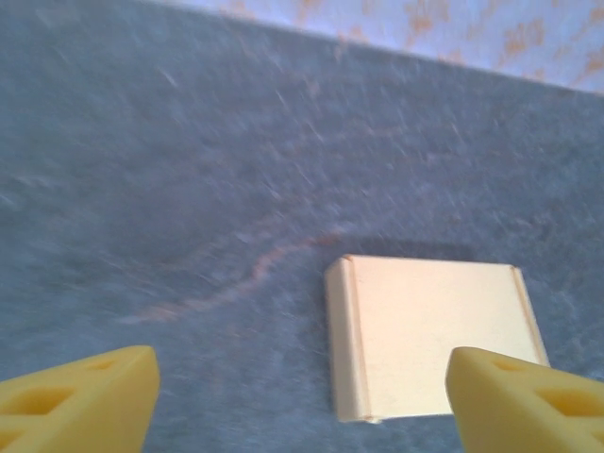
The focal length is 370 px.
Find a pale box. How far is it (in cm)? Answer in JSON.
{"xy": [399, 311], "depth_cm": 25.0}
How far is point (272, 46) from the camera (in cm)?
38.7
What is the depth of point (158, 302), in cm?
25.0
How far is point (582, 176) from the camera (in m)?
0.443
